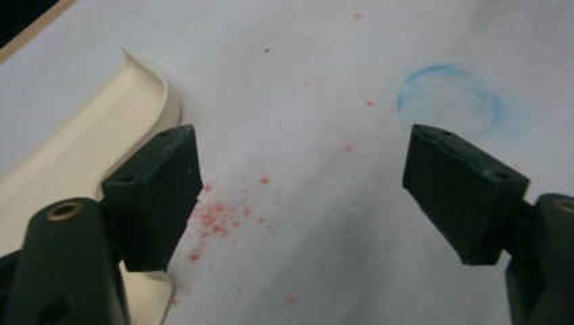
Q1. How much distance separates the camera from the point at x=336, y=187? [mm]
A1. 142 millimeters

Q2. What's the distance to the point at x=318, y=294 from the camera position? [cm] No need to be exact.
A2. 12 centimeters

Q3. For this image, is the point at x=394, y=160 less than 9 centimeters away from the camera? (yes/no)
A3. No

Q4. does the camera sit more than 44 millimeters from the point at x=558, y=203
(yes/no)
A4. Yes

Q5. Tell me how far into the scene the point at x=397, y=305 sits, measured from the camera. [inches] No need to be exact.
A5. 4 inches

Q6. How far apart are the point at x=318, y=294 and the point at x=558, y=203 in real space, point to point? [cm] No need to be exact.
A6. 9 centimeters

